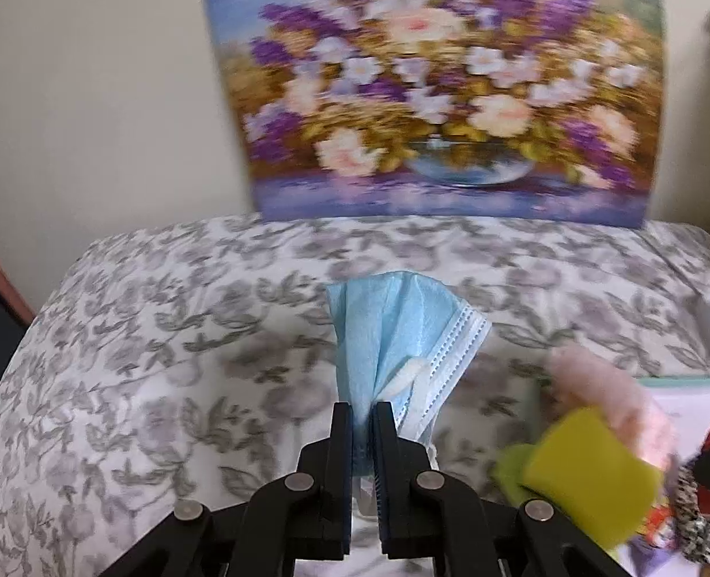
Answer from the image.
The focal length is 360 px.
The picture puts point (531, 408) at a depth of 26.7 cm.
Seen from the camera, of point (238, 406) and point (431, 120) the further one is point (431, 120).
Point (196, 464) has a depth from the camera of 27.9 cm.
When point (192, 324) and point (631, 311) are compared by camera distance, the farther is point (192, 324).
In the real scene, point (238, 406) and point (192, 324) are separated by 14.7 cm, point to point.
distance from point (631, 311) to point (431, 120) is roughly 33.1 cm
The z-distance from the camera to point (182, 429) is 30.8 cm.
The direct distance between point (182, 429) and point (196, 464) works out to 4.5 cm.
